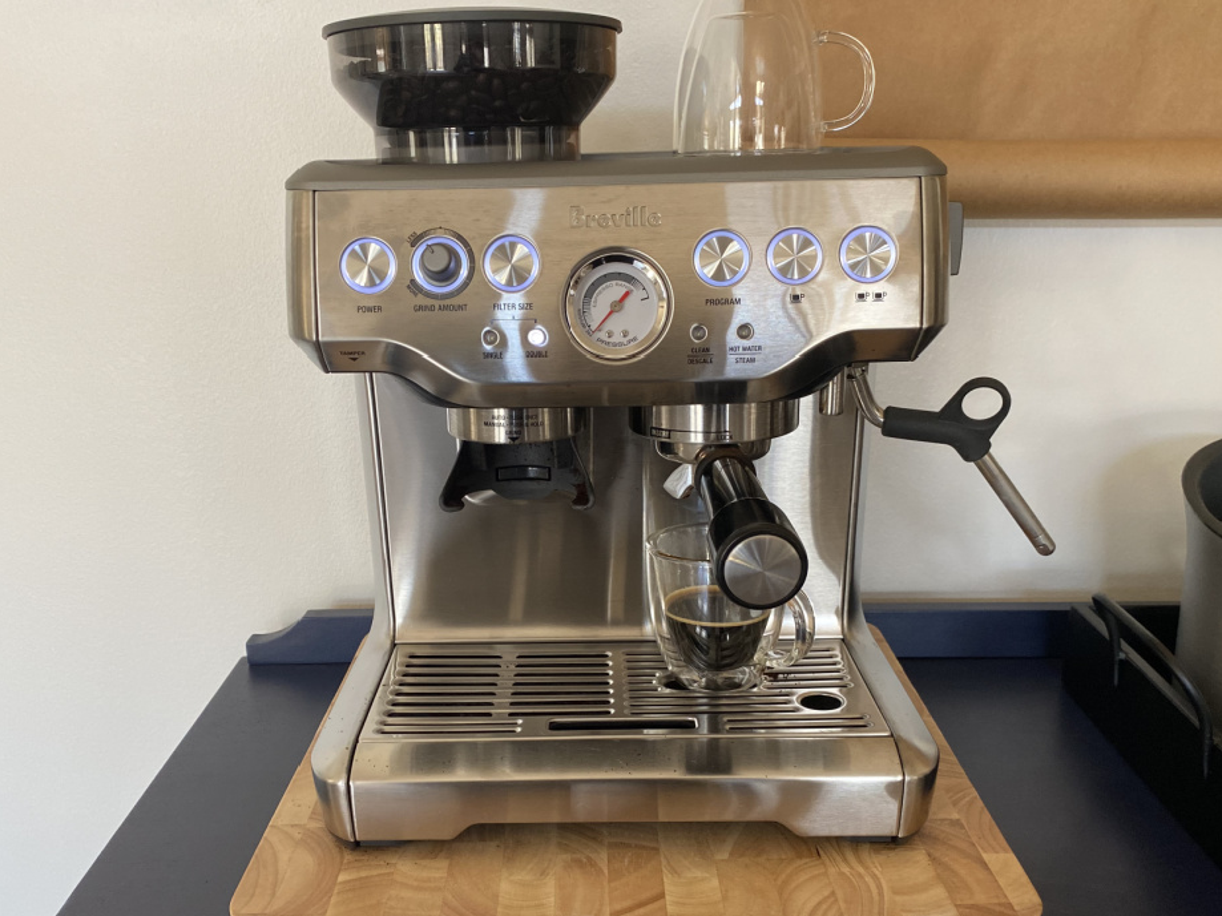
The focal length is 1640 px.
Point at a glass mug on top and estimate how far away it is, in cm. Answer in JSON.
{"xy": [757, 75], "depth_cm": 89.3}
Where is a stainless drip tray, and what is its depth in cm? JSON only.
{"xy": [617, 741], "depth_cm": 85.2}
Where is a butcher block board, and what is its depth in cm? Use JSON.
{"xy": [638, 900], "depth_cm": 81.4}
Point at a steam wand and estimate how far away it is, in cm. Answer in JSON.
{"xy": [950, 435], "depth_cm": 82.5}
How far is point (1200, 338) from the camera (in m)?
1.11
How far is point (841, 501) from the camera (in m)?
0.96
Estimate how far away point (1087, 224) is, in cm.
108.5
